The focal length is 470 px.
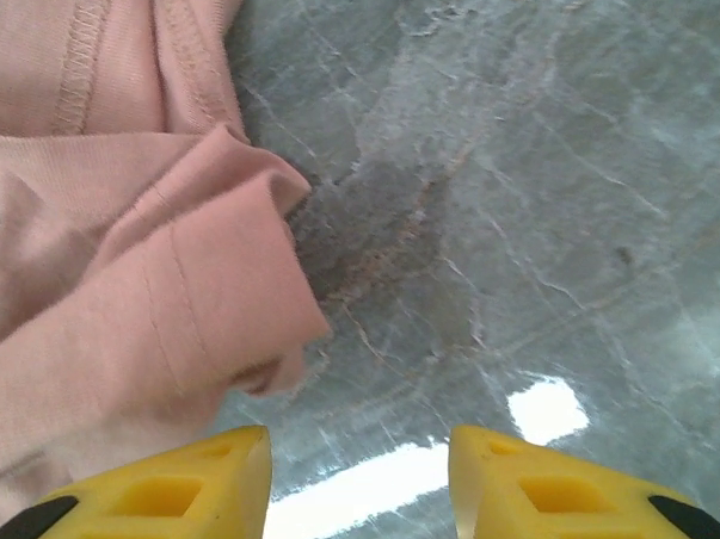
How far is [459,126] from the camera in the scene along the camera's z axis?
117 millimetres

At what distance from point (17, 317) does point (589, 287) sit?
0.479 ft

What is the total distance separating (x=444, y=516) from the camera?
132 millimetres

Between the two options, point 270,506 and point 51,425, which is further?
point 270,506

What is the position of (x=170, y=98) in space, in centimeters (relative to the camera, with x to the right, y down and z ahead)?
(-4.7, -4.3, 11.5)

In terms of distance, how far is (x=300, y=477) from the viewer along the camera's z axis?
13.3 cm

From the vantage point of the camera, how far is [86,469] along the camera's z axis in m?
0.100

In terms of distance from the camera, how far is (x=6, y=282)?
0.373ft

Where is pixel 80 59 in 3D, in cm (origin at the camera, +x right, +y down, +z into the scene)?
(-6.8, -5.2, 11.3)

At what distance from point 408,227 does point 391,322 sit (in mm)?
26

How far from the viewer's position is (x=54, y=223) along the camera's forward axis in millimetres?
112

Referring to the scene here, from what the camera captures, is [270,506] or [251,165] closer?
[251,165]

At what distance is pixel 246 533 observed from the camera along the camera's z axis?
0.076 metres

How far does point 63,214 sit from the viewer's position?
0.106 metres

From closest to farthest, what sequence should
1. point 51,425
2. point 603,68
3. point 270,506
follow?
point 51,425 → point 603,68 → point 270,506

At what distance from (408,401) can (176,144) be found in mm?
88

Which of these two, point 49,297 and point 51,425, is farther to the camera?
point 49,297

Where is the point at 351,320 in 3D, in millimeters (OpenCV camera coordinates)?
(-2, 14, 125)

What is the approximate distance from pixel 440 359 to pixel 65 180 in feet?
0.325

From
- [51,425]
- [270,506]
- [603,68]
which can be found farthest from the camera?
[270,506]

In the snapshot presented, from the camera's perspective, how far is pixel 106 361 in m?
0.088

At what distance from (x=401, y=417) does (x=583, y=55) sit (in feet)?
0.340

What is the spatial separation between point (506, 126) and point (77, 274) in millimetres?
114
